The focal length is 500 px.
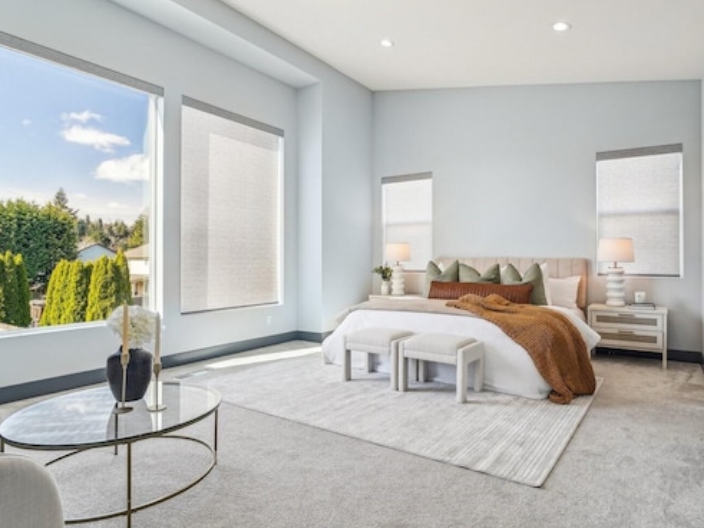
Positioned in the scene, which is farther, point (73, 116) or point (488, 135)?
point (488, 135)

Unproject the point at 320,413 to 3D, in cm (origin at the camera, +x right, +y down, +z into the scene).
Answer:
(-21, 102, 342)

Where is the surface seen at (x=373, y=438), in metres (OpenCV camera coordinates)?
(0.13, 1.03, 2.94)

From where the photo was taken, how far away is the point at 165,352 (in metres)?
4.96

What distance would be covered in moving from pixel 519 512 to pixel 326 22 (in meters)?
4.57

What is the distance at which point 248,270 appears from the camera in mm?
5854

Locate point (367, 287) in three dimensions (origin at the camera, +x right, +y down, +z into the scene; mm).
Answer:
(237, 338, 7089)

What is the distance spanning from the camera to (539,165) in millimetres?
5914

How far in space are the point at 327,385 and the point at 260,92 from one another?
11.9 ft

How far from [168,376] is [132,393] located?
2276 millimetres

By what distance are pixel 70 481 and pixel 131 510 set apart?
23.6 inches

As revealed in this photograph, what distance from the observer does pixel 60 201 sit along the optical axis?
167 inches

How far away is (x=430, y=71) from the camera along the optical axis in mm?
5944

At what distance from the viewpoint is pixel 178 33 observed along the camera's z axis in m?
5.02

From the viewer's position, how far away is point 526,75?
5677 mm

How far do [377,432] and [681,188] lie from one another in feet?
14.2

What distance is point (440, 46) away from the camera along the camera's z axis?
5.17 m

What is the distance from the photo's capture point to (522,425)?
3.09 m

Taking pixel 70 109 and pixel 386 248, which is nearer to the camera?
pixel 70 109

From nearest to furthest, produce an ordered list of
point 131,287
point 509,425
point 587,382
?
point 509,425, point 587,382, point 131,287

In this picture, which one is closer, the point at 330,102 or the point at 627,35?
the point at 627,35

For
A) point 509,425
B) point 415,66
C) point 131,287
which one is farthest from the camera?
point 415,66

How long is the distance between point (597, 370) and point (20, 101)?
542 centimetres
